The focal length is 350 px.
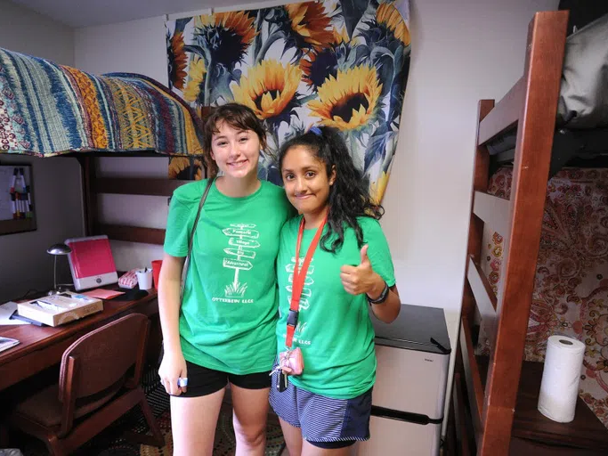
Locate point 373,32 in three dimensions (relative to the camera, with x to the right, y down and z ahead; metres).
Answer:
(0.34, -0.97, 1.72)

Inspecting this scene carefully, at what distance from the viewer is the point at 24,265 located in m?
2.20

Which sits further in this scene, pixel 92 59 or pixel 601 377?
pixel 92 59

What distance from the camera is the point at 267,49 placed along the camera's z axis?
1.92 metres

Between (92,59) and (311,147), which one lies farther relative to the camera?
(92,59)

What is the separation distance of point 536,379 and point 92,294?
226 centimetres

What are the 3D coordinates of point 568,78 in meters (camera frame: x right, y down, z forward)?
(0.53, -0.30, 0.69)

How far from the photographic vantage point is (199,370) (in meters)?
1.13

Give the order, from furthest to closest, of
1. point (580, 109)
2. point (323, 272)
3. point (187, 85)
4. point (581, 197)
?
point (187, 85), point (581, 197), point (323, 272), point (580, 109)

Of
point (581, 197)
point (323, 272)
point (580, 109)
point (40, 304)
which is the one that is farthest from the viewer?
point (40, 304)

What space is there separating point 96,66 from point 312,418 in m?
2.63

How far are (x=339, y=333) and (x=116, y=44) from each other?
2.44 meters

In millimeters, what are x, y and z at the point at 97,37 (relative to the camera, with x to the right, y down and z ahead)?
(-1406, -1295, 2381)

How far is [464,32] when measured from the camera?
1671mm

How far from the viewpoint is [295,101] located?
191 centimetres

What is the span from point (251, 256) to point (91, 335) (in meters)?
0.82

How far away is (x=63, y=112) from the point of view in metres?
1.33

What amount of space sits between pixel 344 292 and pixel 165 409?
5.74 ft

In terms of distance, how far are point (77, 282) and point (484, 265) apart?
2253mm

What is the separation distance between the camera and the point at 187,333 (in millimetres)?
1164

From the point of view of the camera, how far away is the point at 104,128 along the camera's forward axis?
1478 millimetres

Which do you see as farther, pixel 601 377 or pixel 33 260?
pixel 33 260

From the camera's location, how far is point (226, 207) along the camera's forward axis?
112 centimetres
